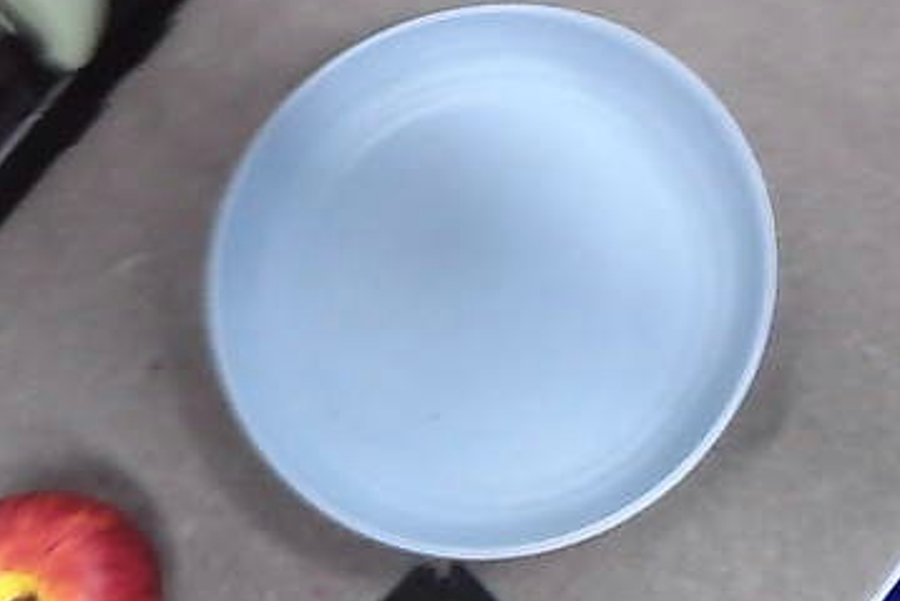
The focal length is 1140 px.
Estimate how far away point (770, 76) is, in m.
0.407
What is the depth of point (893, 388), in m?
0.375
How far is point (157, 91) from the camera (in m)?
0.468
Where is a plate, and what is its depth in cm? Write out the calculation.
Position in the image: (496, 255)
Edges: (209, 281), (775, 281)
Size in the image = 775 - 209 = 566 px
Actual size ≈ 19.9 cm
Distance from the camera = focal length × actual size / size in the image = 1140 × 19.9 / 566 = 40.1 cm
